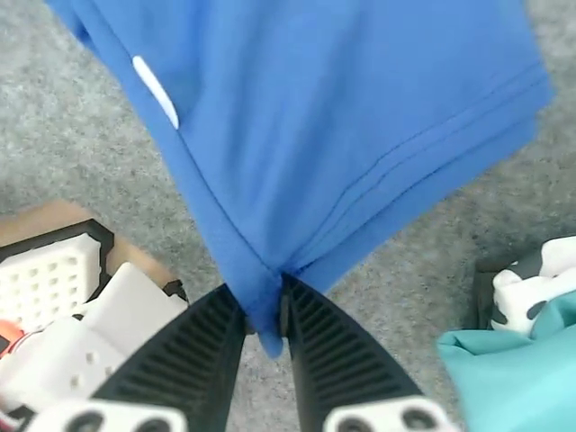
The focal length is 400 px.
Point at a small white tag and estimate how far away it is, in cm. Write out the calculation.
Pixel: (147, 76)
Opposite edges: (134, 57), (178, 121)
Apparent size = sqrt((178 - 134)^2 + (121 - 57)^2) = 78 px
Physical size: about 2.7 cm
Distance = focal length * physical size / apparent size = 400 * 2.7 / 78 = 13.8 cm
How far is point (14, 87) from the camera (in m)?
0.177
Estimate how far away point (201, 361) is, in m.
0.093
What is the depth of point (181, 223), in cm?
20.3
